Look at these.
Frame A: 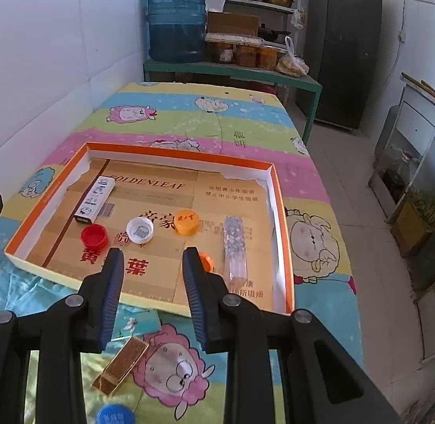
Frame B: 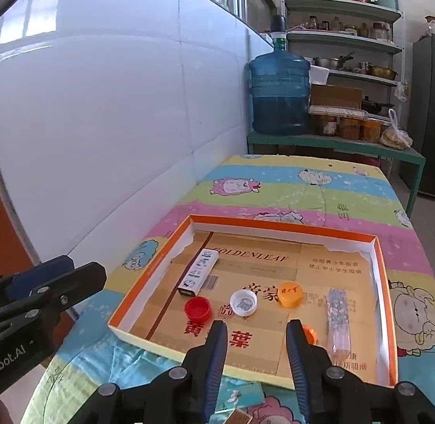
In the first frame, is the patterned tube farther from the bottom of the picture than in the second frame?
yes
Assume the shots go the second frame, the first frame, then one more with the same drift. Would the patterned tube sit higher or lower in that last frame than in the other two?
higher
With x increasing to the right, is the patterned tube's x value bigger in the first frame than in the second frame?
no
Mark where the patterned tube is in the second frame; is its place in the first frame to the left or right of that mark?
left
